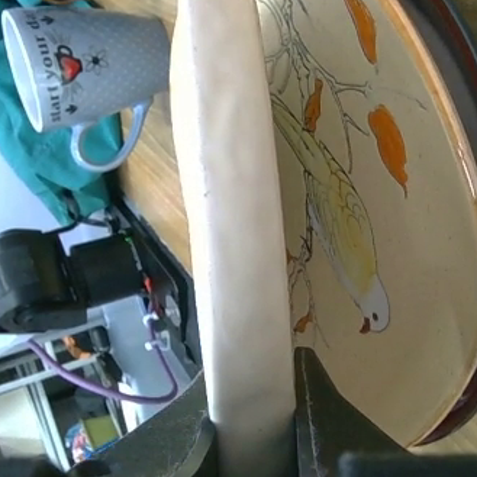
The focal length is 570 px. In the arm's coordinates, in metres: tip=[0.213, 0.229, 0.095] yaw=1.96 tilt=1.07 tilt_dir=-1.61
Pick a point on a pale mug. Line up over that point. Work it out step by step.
Pale mug: pixel (87, 65)
Where the gripper would land: (437, 296)
Gap right in the picture: about -0.251 m
Gap up in the picture: about 0.042 m
Picture right, in the arm's axes = (cos(yaw), sin(yaw)) = (cos(1.96), sin(1.96)) = (-0.379, 0.925)
Picture up, in the arm's axes = (-sin(yaw), cos(yaw)) = (-0.925, -0.379)
Move = gap right * picture right + gap up * picture up = -0.251 * (-0.379, 0.925) + 0.042 * (-0.925, -0.379) = (0.056, -0.248) m
Goal = tip + move = (0.213, 0.229) + (0.056, -0.248) = (0.269, -0.019) m
Distance to move = sqrt(0.056^2 + (-0.248)^2) = 0.254 m
Lined up to begin with (within 0.02 m)? 0.254 >= 0.02, so no
